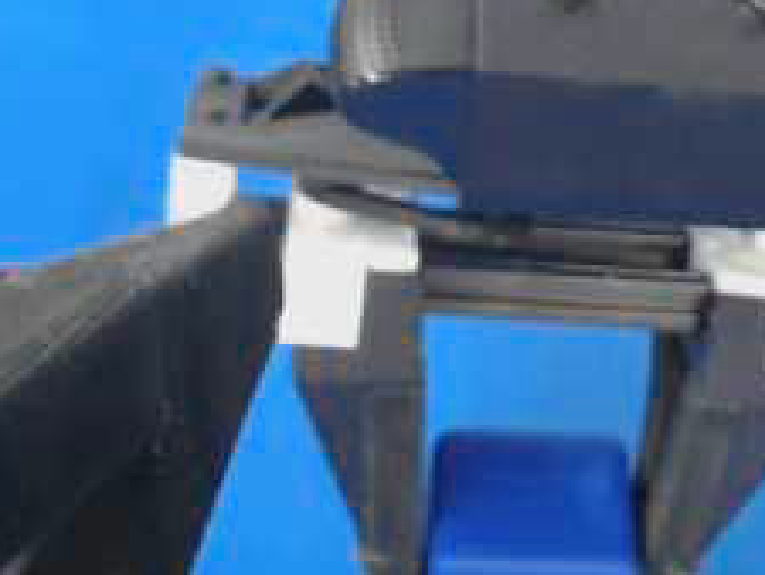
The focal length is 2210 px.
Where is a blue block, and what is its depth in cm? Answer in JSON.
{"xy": [528, 563], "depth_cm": 42.0}
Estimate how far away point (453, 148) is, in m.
0.330
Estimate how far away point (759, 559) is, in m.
0.495
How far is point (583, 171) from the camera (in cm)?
33.3
